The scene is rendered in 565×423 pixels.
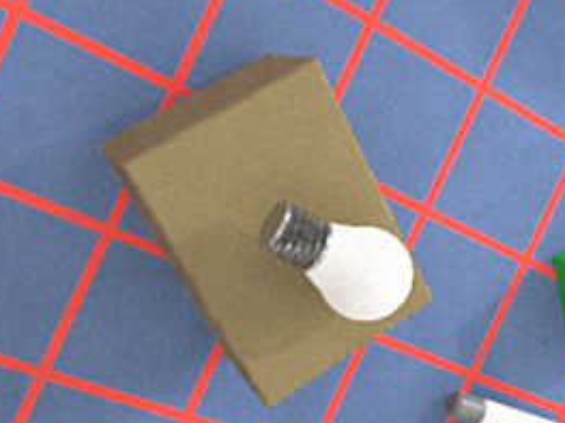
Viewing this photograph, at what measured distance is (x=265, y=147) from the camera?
209 mm

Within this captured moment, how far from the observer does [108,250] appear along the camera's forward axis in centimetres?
24.2

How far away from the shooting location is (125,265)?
0.24m

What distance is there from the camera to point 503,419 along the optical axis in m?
0.28

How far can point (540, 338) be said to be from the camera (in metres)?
0.29

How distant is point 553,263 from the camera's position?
283 millimetres
